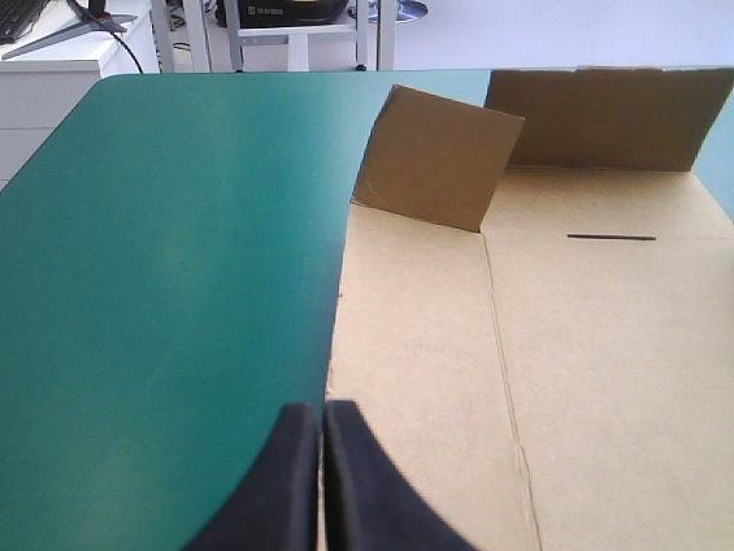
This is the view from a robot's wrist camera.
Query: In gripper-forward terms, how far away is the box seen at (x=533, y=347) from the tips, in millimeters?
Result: 235
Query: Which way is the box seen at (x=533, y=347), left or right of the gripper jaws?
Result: right
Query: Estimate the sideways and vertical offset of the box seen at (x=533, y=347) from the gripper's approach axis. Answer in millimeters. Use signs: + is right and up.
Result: [129, -98]
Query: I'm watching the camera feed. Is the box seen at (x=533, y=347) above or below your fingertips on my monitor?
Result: above
